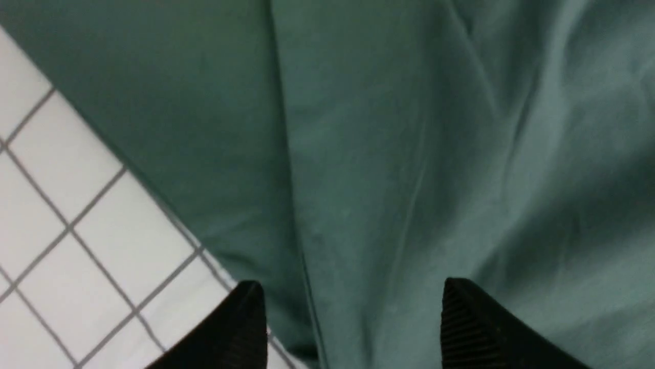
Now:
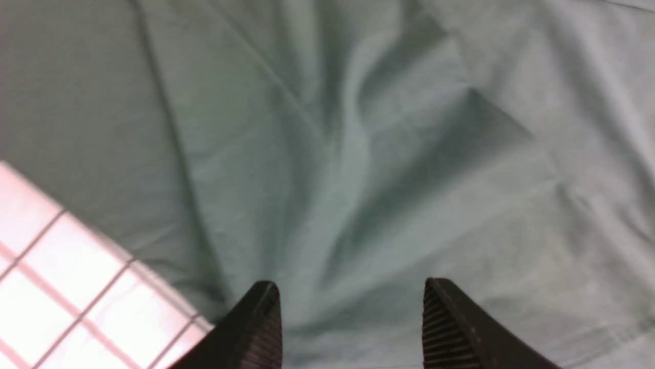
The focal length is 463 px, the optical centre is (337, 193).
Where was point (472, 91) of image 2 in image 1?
out of view
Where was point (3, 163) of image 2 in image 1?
[60, 97]
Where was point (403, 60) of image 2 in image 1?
out of view
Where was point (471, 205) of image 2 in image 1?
out of view
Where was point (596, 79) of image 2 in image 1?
out of view
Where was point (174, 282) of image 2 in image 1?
hidden
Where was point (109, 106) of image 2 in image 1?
[190, 32]
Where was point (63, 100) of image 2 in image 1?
[132, 18]
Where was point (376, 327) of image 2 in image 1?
out of view
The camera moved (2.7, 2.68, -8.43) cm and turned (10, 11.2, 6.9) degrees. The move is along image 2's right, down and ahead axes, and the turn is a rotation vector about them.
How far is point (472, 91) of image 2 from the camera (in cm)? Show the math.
Same point in image 1: out of view, so can't triangulate
Depth ≈ 28.9 cm
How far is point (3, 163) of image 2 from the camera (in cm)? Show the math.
Same point in image 1: (60, 97)
Lens distortion: small
Without the rotation = (60, 97) rotated by (-10, -11.2, -6.9) degrees = (-81, 215)
Shift in x = -81 - 3 = -84 px
Pixels from centre = -81 - 337 = -418 px
Depth = (focal length × move right - pixels from centre × move ahead) / shift = (463 × 2.7 - (-418) × (-8.43)) / (-84) = (1250.1 - 3523.74) / (-84) = -2273.64 / (-84) = 27.1 cm
